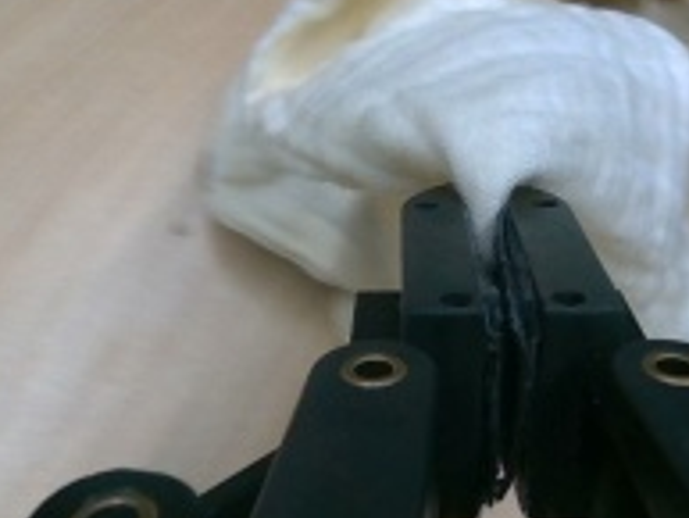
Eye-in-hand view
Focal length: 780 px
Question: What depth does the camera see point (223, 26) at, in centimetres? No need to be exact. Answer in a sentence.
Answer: In camera coordinates, point (223, 26) has a depth of 23 centimetres.

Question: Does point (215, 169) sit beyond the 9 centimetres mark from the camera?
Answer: Yes.

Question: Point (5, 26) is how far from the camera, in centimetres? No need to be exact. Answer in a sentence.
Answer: Along the camera's viewing axis, point (5, 26) is 22 centimetres out.

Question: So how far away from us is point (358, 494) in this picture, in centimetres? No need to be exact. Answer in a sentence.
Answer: Point (358, 494) appears at a camera distance of 6 centimetres.

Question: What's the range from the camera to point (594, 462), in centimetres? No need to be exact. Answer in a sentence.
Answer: The camera is separated from point (594, 462) by 8 centimetres.

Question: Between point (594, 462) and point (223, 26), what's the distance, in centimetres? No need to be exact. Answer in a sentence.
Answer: Measured in 3D, the distance from point (594, 462) to point (223, 26) is 19 centimetres.

